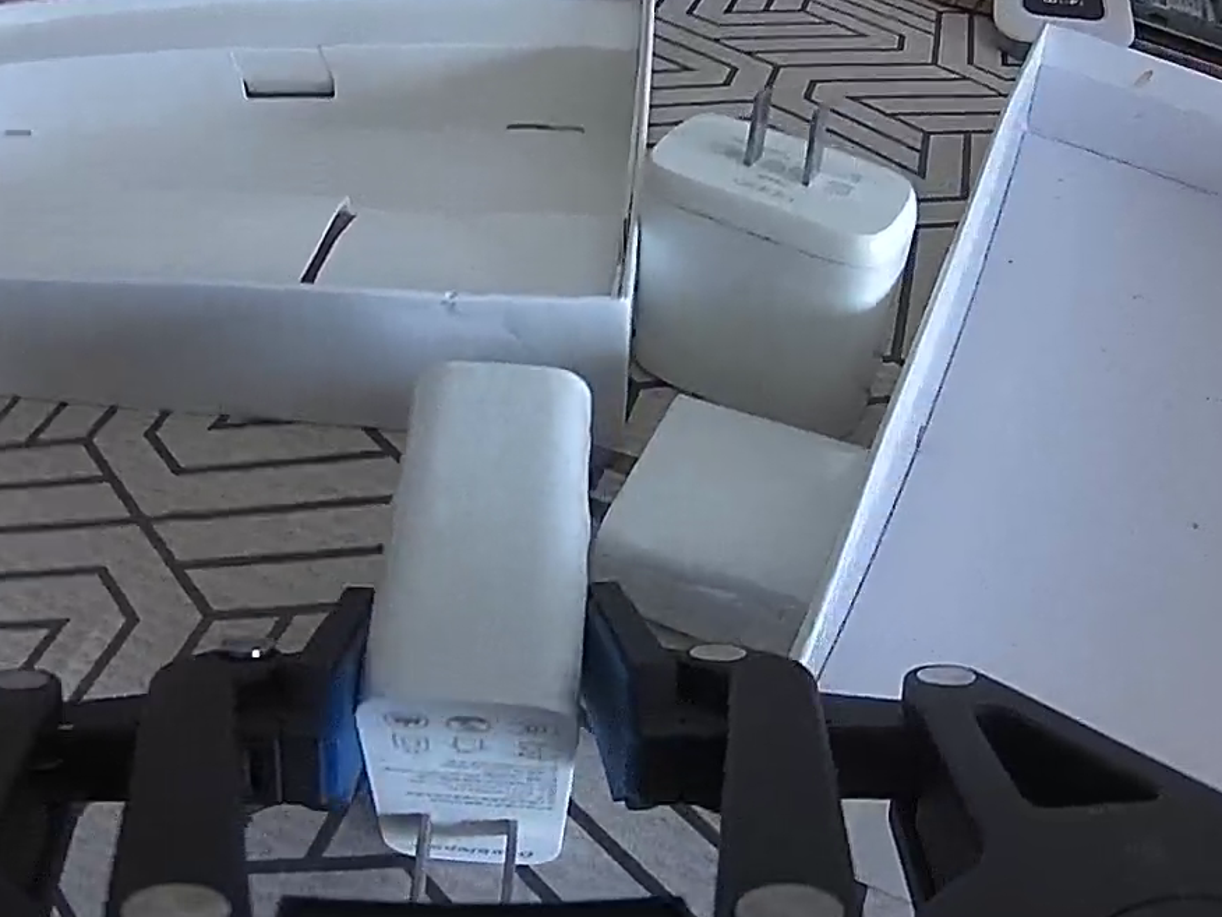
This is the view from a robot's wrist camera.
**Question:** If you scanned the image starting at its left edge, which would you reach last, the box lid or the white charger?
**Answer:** the box lid

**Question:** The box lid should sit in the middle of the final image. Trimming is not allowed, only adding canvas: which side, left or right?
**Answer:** right

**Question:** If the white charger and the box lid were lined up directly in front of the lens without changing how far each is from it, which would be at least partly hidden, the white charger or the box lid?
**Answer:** the box lid

